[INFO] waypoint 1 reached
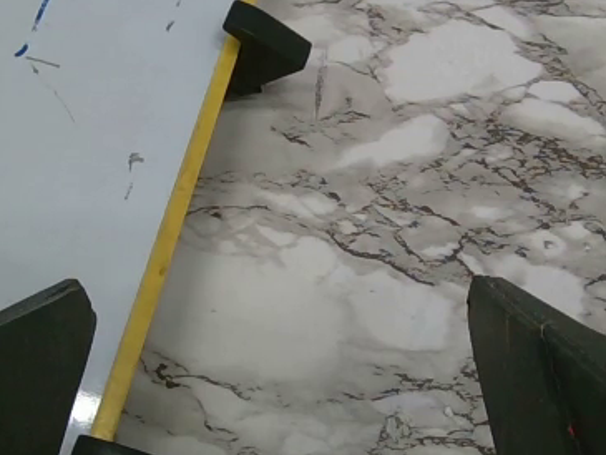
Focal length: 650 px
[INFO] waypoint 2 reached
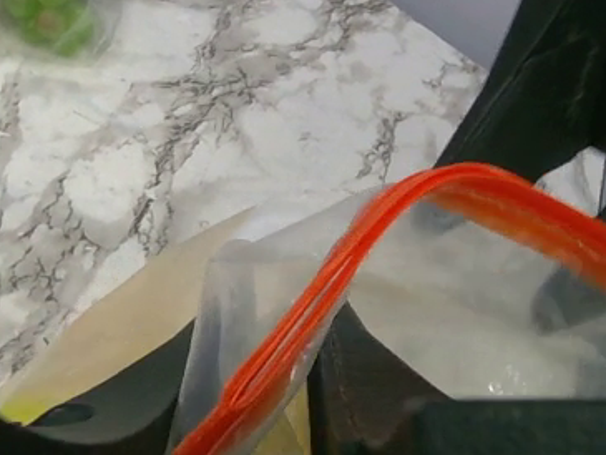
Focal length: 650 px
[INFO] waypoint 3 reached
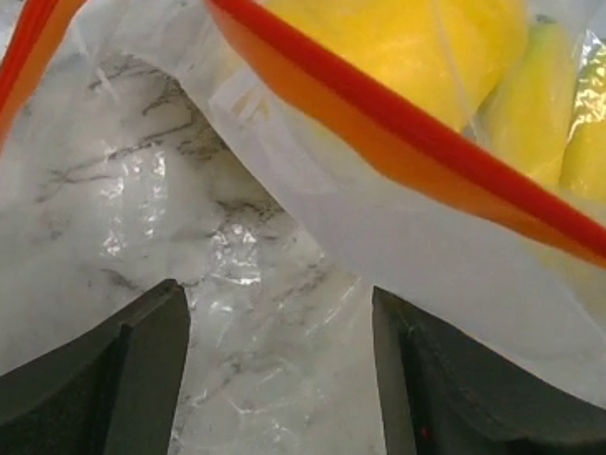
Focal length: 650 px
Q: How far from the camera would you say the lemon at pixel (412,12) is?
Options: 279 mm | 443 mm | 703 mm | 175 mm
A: 175 mm
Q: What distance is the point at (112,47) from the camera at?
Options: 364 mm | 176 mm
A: 176 mm
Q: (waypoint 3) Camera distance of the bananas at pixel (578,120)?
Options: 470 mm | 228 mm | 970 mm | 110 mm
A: 228 mm
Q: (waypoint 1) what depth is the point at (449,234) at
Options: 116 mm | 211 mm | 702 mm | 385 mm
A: 211 mm
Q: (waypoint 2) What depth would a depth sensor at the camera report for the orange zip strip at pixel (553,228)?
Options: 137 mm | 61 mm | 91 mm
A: 137 mm
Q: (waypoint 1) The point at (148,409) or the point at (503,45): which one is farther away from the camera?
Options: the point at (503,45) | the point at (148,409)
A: the point at (503,45)
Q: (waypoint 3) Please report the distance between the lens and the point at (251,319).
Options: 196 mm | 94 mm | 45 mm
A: 196 mm
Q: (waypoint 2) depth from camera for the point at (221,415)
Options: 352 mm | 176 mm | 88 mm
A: 88 mm
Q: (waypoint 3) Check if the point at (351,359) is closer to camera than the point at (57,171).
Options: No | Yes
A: No
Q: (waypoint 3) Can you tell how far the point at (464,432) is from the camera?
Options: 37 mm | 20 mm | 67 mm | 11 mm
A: 67 mm
